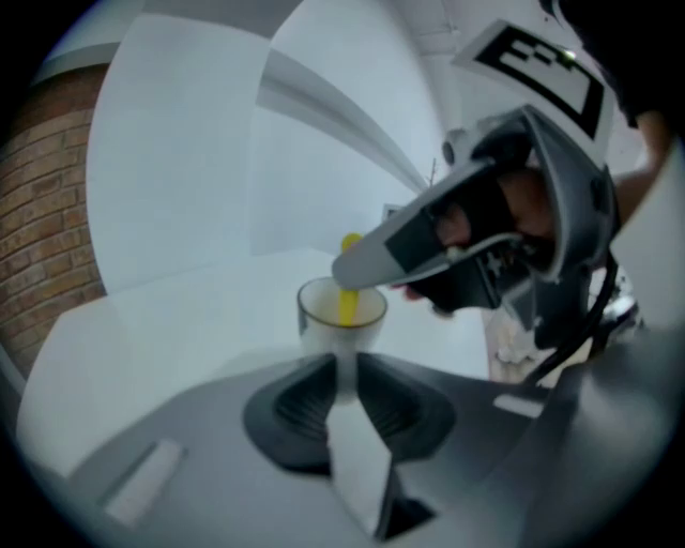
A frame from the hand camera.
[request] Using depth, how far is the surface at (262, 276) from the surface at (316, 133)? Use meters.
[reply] ~0.702 m
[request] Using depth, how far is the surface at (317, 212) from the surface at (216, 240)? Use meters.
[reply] ~0.526 m
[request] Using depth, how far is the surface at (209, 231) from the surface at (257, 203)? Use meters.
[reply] ~0.267 m
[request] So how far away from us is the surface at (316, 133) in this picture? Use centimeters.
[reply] ~59.6 cm
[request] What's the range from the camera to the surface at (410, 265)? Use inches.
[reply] ~2.5 in
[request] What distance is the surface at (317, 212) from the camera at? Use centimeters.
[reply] ~78.2 cm
